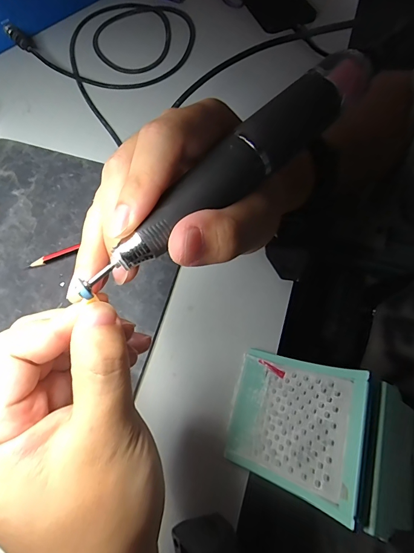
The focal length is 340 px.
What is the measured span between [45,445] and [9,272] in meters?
0.203

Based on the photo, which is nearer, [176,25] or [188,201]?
[188,201]

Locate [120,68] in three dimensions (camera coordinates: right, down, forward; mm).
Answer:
(-107, -258, 373)

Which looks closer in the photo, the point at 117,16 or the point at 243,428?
the point at 243,428

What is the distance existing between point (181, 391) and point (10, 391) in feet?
0.523

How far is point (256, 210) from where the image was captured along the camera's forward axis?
0.483 feet

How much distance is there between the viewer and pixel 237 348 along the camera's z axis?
28.7 cm

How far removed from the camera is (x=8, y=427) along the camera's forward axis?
0.127 m

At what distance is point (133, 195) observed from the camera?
0.128 m

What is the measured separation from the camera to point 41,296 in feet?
0.930

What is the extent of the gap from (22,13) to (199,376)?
0.477 metres

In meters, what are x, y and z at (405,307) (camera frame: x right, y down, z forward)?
(0.155, 0.020, 0.301)

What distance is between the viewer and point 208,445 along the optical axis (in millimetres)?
262

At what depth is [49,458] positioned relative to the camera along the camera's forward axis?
0.130 meters

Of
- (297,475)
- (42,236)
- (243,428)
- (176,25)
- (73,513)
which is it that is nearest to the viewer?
(73,513)

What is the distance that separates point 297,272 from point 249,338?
65 millimetres

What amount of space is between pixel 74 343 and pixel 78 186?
0.228 meters

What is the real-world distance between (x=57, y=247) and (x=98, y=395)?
0.204m

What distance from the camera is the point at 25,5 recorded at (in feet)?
1.180

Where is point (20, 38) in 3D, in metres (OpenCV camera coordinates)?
(-0.226, -0.289, 0.347)

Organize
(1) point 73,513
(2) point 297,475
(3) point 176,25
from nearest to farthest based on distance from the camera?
1. (1) point 73,513
2. (2) point 297,475
3. (3) point 176,25

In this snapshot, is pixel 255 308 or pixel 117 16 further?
pixel 117 16

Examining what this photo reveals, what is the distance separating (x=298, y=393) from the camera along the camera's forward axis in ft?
0.825
